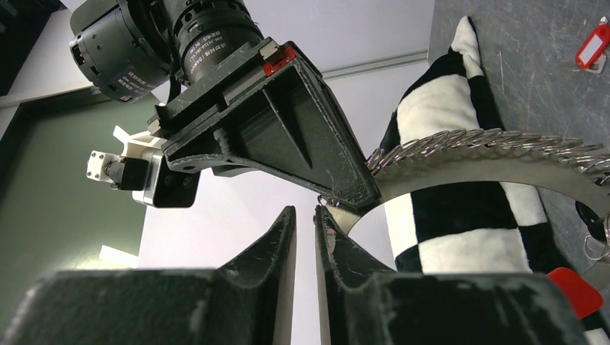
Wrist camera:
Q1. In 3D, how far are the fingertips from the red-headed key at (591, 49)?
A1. around 36.3 centimetres

